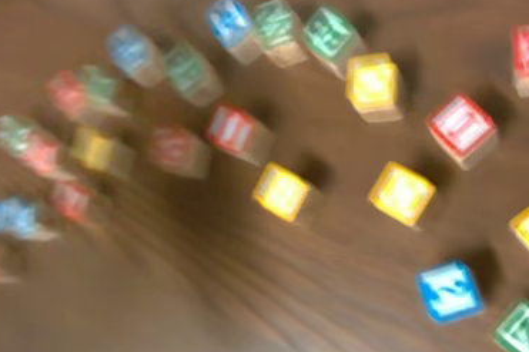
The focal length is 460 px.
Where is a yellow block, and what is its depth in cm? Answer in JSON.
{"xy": [401, 194], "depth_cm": 30.3}
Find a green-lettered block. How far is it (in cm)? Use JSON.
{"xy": [524, 329], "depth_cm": 26.0}
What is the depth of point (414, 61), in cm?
34.2
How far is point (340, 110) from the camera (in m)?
0.364
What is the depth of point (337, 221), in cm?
35.3
